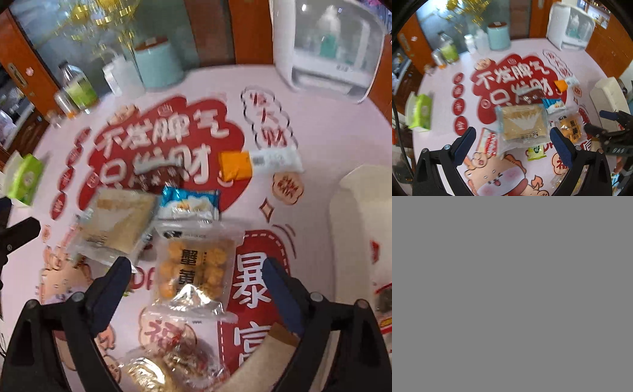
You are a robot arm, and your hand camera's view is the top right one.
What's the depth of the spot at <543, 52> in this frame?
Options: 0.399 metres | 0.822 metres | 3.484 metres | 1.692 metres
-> 0.399 metres
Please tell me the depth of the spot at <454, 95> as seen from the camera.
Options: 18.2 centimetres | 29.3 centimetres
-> 29.3 centimetres
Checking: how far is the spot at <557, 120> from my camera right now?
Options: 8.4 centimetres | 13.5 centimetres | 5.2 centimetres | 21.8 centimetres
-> 21.8 centimetres
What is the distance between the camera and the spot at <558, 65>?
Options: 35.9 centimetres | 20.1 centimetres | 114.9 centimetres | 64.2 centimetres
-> 35.9 centimetres
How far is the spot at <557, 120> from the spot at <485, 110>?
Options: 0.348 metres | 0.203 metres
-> 0.203 metres
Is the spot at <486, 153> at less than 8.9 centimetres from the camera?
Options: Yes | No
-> No
